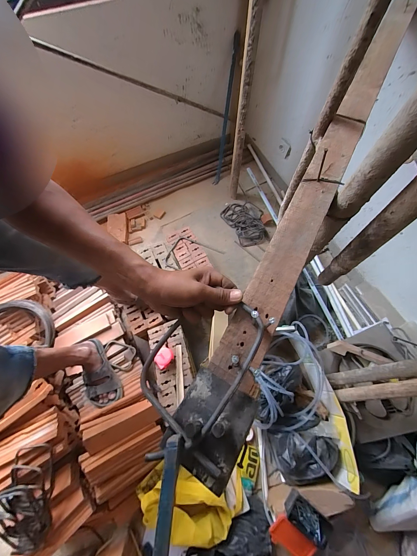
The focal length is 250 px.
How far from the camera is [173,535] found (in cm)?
90.2

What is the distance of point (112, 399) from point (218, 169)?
1.363 meters

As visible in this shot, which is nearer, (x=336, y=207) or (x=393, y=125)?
(x=393, y=125)

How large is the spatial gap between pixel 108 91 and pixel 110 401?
1250 mm

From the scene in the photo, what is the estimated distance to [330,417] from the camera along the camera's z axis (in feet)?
3.107

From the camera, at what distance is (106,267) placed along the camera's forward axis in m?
0.340

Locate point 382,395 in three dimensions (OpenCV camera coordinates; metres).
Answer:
(0.531, 0.342, 0.765)

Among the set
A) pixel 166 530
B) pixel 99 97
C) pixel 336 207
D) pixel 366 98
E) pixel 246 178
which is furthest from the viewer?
pixel 246 178

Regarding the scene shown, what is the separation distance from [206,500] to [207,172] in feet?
5.144

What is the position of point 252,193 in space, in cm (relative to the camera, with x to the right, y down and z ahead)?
(29.0, -55.8, 149.6)

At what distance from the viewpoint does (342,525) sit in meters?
1.001

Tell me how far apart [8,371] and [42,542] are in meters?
0.583

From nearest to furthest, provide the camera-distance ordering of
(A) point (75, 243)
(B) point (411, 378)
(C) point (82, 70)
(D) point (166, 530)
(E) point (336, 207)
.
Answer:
(D) point (166, 530) → (A) point (75, 243) → (E) point (336, 207) → (B) point (411, 378) → (C) point (82, 70)

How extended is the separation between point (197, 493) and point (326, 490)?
44.1cm

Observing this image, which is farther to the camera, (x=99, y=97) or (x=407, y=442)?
(x=99, y=97)

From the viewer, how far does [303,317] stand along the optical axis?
115.1 centimetres

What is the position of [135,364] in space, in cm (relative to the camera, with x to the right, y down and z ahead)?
(-27.9, 32.4, 104.8)

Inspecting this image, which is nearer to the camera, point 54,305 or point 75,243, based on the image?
point 75,243

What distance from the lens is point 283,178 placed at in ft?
4.778

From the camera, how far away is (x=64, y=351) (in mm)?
857

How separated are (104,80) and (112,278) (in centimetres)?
105.6

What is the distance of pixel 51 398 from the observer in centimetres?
93.9

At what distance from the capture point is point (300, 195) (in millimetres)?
378
